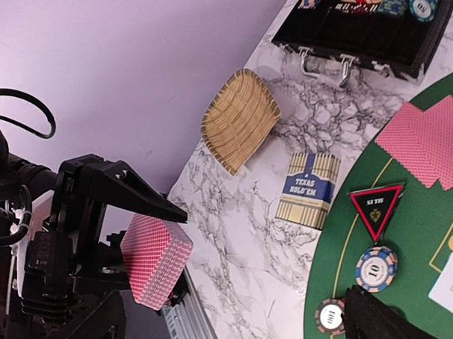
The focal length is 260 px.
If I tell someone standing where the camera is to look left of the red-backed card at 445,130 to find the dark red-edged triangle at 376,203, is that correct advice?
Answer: Yes.
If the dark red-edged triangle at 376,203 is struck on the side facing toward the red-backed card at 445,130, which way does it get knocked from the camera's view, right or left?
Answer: Left.
